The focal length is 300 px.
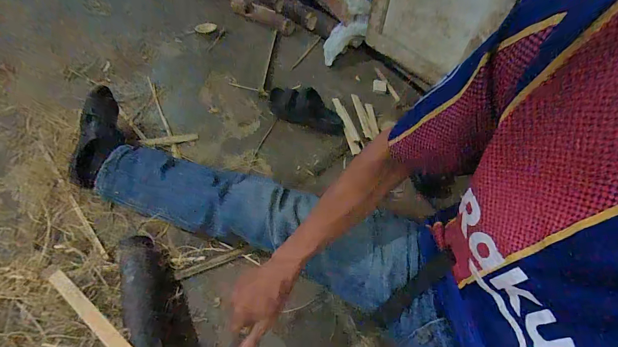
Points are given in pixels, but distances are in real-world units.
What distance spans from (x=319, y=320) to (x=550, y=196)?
1.632 ft

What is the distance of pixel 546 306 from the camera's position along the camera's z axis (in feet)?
0.790

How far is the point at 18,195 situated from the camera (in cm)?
69.9

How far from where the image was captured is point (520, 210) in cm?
24.1

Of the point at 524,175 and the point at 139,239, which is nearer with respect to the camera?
the point at 524,175

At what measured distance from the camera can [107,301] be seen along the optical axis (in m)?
0.587

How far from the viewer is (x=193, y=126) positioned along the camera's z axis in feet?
3.495

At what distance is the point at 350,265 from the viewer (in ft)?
1.624

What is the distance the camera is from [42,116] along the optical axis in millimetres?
835

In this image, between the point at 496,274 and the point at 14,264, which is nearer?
the point at 496,274

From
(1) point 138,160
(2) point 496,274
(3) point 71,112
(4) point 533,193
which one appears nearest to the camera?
(4) point 533,193

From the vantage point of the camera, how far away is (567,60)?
0.190 metres

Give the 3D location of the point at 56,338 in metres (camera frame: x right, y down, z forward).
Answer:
(-0.445, 0.291, 0.535)

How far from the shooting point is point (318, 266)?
516mm

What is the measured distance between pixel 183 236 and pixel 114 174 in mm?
243

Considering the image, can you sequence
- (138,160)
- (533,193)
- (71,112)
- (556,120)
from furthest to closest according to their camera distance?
(71,112) > (138,160) > (533,193) > (556,120)

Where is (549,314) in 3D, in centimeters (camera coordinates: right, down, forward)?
(19.2, 11.2, 24.1)

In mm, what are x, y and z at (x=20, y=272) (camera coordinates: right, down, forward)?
(-567, 194, 596)

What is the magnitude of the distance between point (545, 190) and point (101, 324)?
0.620 m

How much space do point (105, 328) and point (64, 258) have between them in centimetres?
23.0

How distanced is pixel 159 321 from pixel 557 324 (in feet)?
1.944
